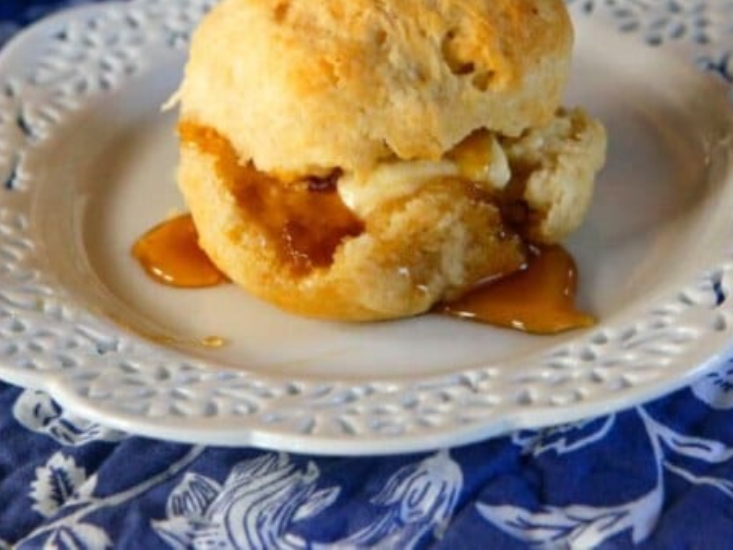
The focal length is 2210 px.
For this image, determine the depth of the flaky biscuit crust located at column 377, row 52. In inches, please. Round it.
14
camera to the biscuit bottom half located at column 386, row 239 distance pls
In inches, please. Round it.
14
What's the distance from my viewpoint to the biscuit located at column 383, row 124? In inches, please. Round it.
14
